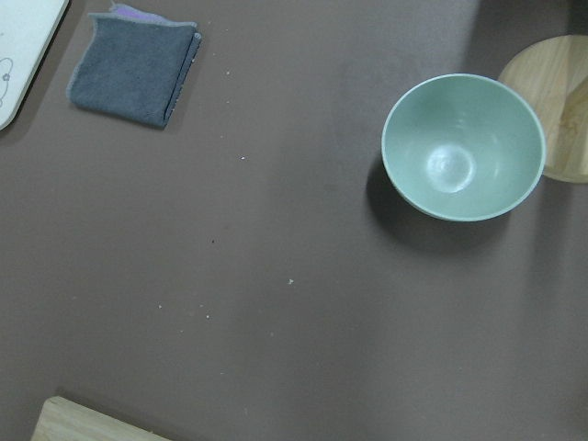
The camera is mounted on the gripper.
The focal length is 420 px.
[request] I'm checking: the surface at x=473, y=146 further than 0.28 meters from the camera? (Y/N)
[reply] Y
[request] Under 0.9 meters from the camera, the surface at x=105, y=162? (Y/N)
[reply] Y
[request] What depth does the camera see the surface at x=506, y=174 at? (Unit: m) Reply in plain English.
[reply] From the viewpoint of this photo, the surface at x=506, y=174 is 0.381 meters away.
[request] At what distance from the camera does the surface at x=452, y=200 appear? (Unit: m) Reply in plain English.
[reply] Seen from the camera, the surface at x=452, y=200 lies at a depth of 0.395 meters.
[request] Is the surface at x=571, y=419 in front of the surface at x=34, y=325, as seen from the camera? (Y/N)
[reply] Y
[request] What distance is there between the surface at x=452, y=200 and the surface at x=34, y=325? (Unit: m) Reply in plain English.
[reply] The estimated distance from the surface at x=34, y=325 to the surface at x=452, y=200 is 0.440 meters.
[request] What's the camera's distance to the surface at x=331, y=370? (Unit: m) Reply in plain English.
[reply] The surface at x=331, y=370 lies at roughly 0.392 meters from the camera.
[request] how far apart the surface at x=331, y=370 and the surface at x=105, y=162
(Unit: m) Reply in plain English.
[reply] The vector from the surface at x=331, y=370 to the surface at x=105, y=162 has a length of 0.325 meters.
